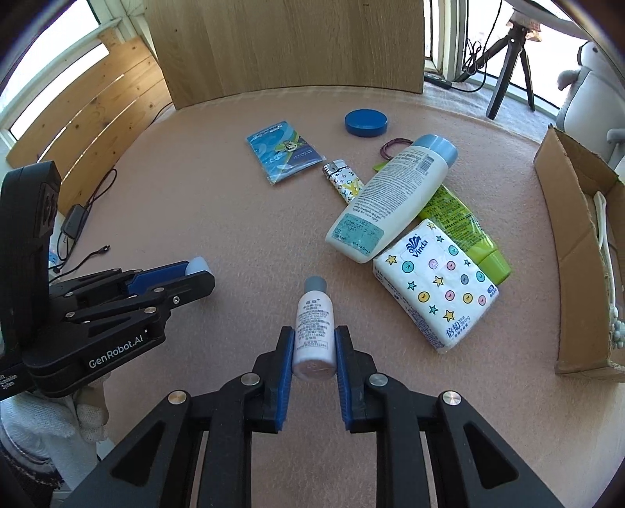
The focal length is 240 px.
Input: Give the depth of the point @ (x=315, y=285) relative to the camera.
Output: 139 mm
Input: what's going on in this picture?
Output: a black gripper is closed around a small white bottle on a pinkish-beige surface, with toiletries, a tissue pack and other small items nearby and a second gripper at the left.
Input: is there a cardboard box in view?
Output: yes, on the right side
